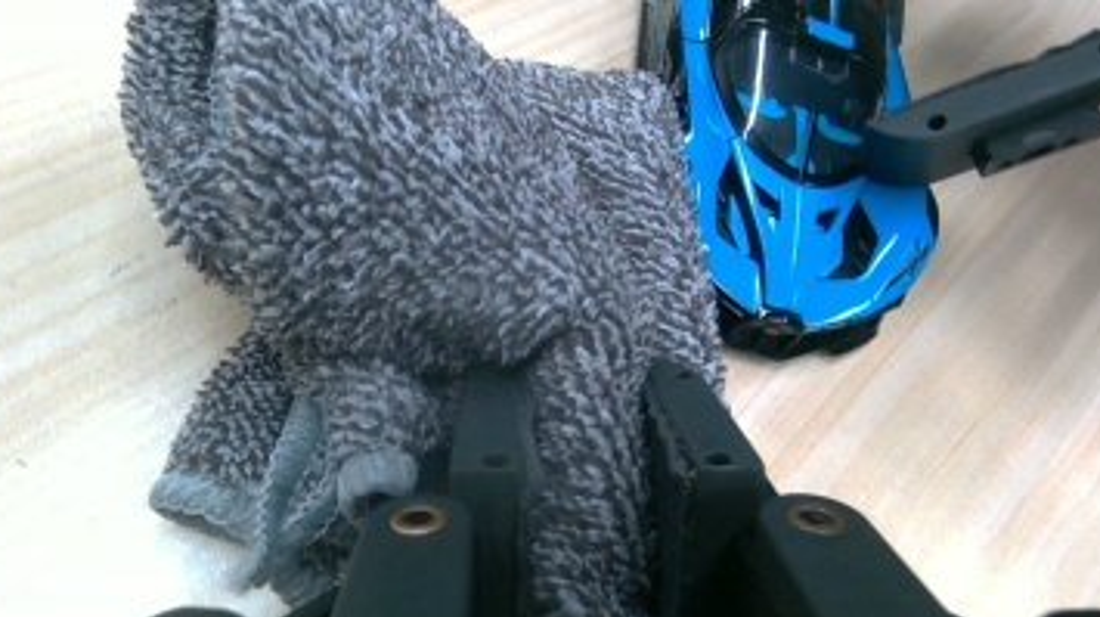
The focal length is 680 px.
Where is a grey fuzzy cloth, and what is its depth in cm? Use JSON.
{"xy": [416, 190], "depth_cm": 8.0}
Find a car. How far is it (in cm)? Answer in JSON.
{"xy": [782, 69], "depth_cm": 14.5}
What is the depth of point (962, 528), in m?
0.15
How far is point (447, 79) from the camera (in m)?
0.09
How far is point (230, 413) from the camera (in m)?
0.09
